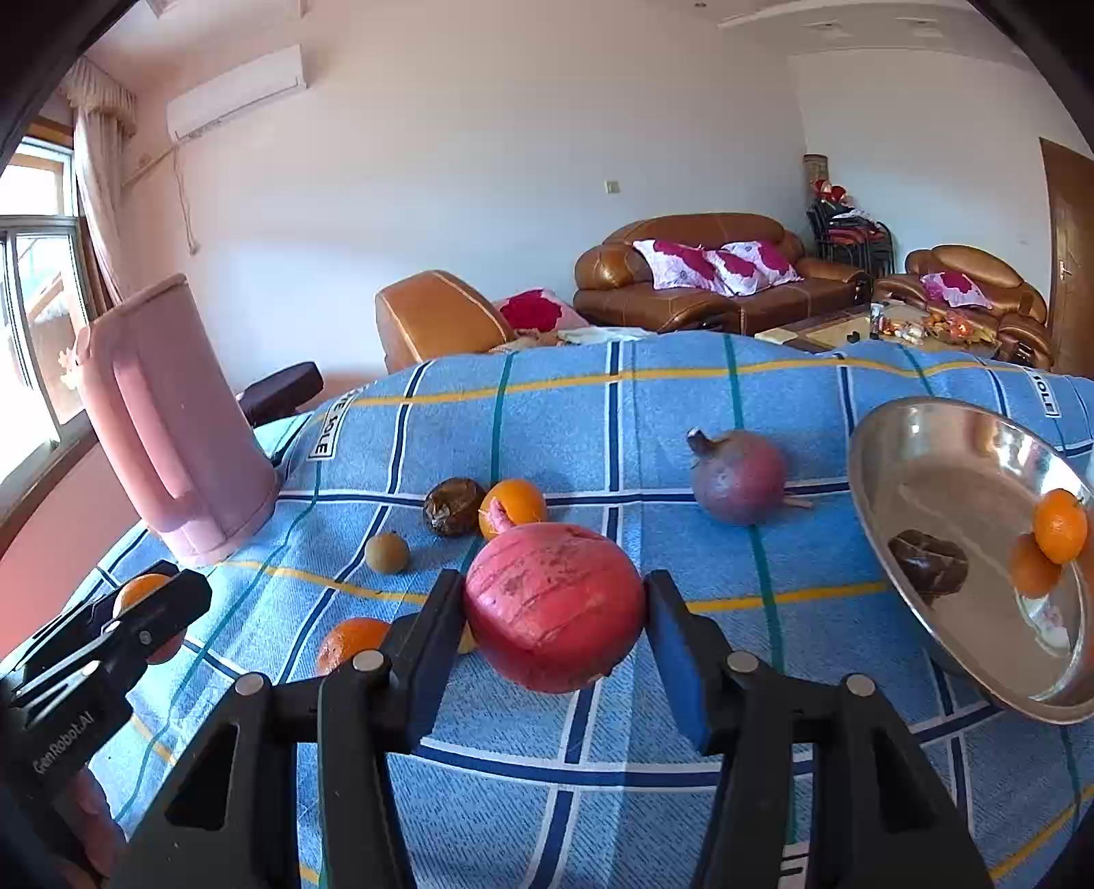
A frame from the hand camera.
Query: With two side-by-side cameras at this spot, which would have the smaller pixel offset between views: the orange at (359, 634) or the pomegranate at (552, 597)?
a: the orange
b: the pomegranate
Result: a: the orange
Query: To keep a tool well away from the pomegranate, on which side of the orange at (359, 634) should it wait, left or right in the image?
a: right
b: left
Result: b: left
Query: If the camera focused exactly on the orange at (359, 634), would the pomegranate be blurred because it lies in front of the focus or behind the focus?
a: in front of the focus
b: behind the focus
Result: a: in front of the focus
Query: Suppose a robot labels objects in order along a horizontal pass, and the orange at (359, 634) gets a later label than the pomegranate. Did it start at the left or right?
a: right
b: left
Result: a: right
